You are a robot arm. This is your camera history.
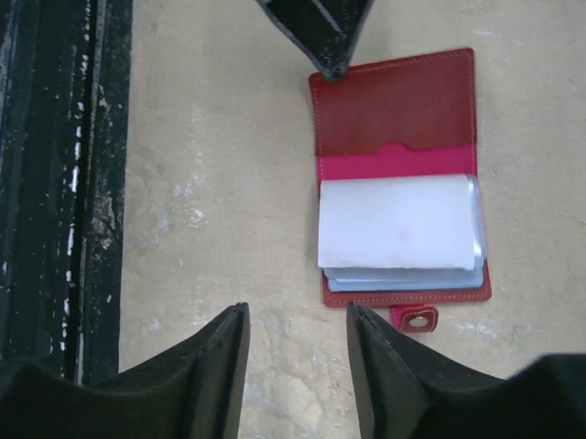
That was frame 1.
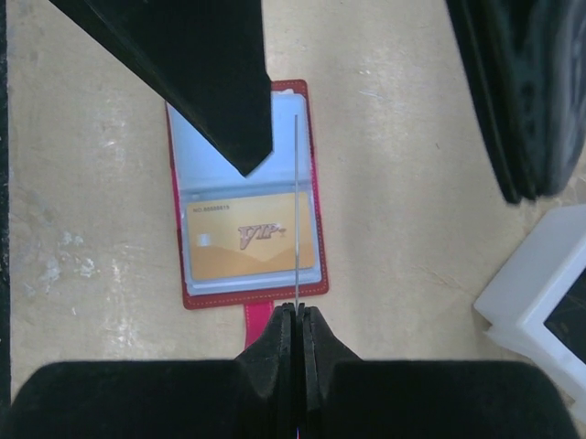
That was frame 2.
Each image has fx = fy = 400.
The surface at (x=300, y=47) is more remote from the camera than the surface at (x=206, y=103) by 0.194 meters.
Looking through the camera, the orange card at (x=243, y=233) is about 0.279 meters away.
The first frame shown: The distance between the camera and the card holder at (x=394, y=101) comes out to 0.256 meters.
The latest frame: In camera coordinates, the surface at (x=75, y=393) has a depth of 0.039 meters.
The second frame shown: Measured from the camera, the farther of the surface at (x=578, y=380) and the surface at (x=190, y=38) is the surface at (x=578, y=380).
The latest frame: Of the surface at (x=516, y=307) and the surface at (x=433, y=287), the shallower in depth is the surface at (x=516, y=307).
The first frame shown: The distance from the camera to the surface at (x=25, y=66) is 0.310 meters.
